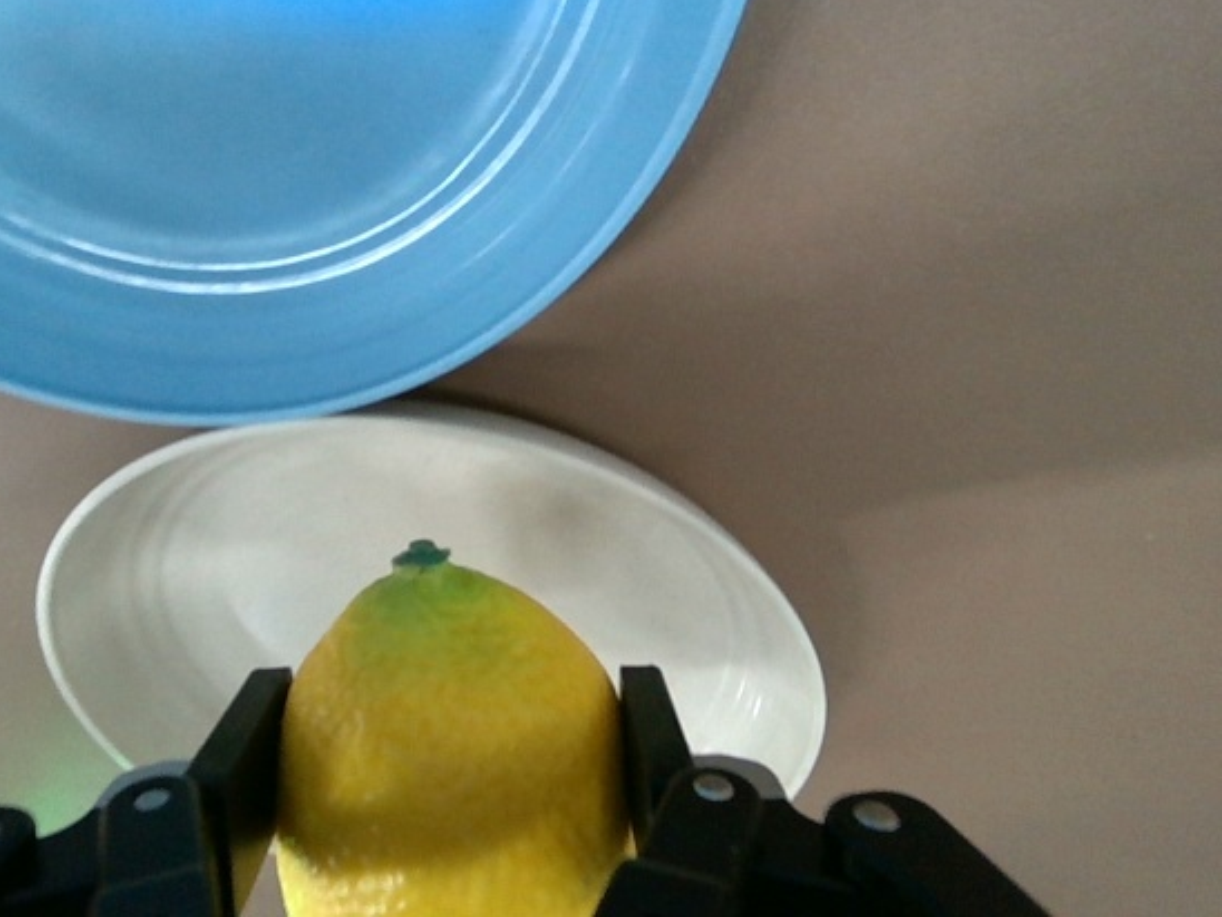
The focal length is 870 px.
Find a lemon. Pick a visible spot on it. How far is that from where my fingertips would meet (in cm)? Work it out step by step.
Where the fingertips would meet: at (457, 699), depth: about 16.4 cm
Lemon: at (451, 744), depth: about 12.5 cm
Forward = object depth - fingertip depth = 12.5 - 16.4 = -3.9 cm
Right of the fingertips: about 0.2 cm
Down from the fingertips: about -0.8 cm
Total distance = sqrt(forward^2 + right^2 + down^2) = sqrt((-3.9)^2 + 0.2^2 + (-0.8)^2) = 4.0 cm
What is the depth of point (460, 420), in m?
0.16
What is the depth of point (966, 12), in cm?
13.1
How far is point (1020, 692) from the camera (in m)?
0.22
